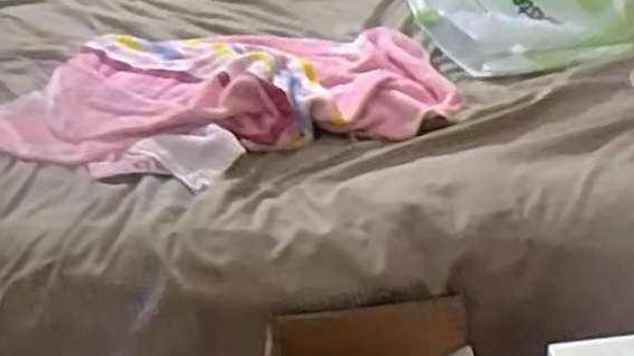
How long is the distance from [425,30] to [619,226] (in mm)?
508

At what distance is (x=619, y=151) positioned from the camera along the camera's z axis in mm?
877

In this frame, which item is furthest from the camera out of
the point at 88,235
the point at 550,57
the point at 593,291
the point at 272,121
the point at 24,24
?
the point at 24,24

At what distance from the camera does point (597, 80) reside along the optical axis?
1.021m

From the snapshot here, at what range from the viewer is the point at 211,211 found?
0.861 meters

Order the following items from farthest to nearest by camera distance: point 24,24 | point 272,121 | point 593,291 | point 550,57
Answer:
point 24,24
point 550,57
point 272,121
point 593,291

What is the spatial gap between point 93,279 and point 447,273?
1.142ft

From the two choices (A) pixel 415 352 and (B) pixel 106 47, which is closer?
(A) pixel 415 352

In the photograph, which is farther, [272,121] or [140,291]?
[272,121]

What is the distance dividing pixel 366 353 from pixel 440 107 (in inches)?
13.20

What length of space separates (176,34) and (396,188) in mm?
609

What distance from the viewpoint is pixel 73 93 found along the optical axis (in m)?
1.085

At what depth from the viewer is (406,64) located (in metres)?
1.087

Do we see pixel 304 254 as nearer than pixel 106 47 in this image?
Yes

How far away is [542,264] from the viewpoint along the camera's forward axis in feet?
2.569

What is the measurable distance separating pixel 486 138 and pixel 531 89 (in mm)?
138

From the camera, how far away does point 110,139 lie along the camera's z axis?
1.015 meters

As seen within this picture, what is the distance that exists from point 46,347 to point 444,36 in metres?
0.679

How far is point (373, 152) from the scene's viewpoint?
954 mm

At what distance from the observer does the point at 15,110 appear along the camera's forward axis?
3.604 feet

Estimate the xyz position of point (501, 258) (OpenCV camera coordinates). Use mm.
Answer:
(170, 74, 784)

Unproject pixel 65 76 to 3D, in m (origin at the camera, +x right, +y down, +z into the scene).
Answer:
(-0.335, -0.135, 1.118)

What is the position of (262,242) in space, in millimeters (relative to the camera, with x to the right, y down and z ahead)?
(-53, 62, 817)
